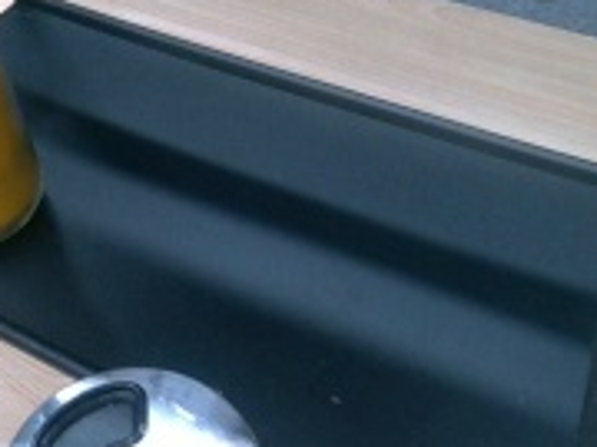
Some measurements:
(1) Give me the depth of the spot at <402, 104>. [metres]
Solution: Depth: 0.415 m.
(2) Give me the depth of the spot at <542, 180>. [metres]
Solution: Depth: 0.379 m.
(3) Give me the depth of the spot at <217, 170>. [metres]
Solution: Depth: 0.366 m.
(4) Give me the depth of the spot at <519, 213>. [metres]
Solution: Depth: 0.361 m.
(5) Give me the depth of the spot at <157, 213>. [metres]
Solution: Depth: 0.342 m.
